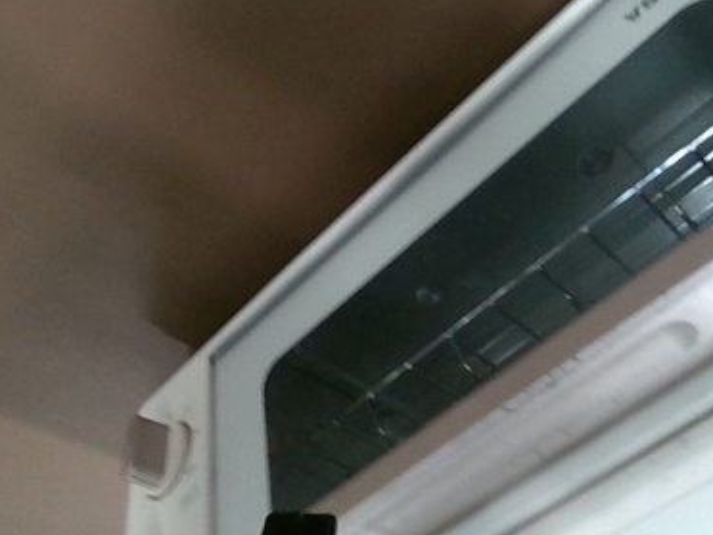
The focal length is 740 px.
* **knob panel position in the image:** x=158, y=449
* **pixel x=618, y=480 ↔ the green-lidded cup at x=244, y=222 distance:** no green-lidded cup visible
* **can in frame:** no
* **pixel x=574, y=236 depth (from camera):** 0.293 metres
* **pixel x=508, y=374 depth:** 0.176 metres
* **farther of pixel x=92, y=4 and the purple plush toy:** purple plush toy not found
